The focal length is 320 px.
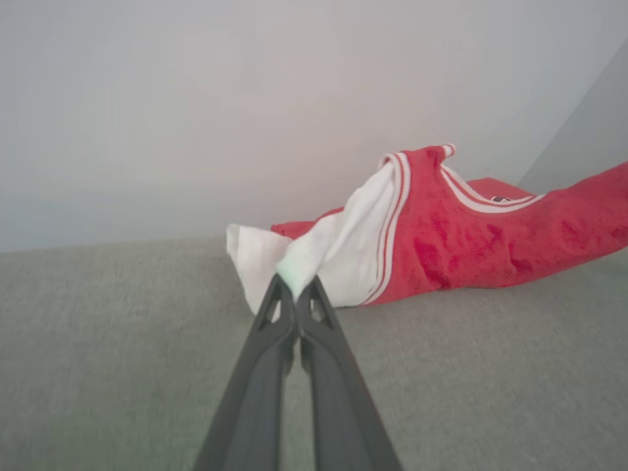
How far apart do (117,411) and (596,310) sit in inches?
14.54

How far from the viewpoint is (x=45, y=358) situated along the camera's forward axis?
0.17 metres

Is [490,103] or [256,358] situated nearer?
[256,358]

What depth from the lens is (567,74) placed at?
40.6 cm

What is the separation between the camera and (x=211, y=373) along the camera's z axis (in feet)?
0.60

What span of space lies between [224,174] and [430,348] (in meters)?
0.29

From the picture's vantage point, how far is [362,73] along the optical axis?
33.8cm

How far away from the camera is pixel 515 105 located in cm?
42.2

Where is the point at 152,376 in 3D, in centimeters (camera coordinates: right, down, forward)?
(-9.1, 7.9, 17.7)

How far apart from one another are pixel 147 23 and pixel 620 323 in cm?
47.1

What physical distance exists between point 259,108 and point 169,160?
0.379ft

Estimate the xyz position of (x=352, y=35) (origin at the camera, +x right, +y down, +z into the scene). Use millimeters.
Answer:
(38, -194, 306)

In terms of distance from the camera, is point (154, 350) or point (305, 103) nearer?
point (154, 350)

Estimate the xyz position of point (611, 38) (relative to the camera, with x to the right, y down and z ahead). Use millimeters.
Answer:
(368, -243, 381)

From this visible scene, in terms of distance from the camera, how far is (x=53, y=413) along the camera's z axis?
155 mm

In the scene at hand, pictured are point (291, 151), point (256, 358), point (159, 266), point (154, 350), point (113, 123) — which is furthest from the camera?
point (291, 151)

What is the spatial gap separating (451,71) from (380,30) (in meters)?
0.11

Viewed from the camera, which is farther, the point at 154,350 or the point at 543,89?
the point at 543,89

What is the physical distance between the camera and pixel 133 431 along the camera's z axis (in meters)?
0.16

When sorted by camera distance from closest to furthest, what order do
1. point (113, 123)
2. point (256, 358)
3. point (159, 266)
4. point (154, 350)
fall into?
1. point (256, 358)
2. point (154, 350)
3. point (159, 266)
4. point (113, 123)

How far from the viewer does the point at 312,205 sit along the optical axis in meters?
0.46

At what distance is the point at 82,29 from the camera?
9.34 inches

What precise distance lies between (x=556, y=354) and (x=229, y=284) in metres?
0.24
